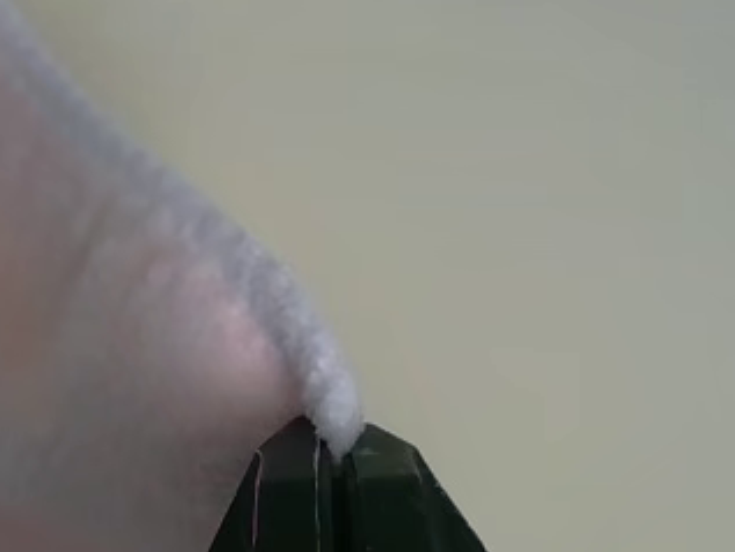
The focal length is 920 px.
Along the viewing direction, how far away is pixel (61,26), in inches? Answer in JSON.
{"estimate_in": 8.2}
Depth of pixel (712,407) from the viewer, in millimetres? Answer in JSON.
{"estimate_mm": 272}
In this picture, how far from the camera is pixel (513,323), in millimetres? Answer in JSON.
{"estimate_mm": 246}
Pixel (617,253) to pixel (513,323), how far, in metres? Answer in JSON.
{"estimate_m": 0.046}
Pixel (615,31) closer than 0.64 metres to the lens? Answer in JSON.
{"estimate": true}
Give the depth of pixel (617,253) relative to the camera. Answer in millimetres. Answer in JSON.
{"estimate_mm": 274}
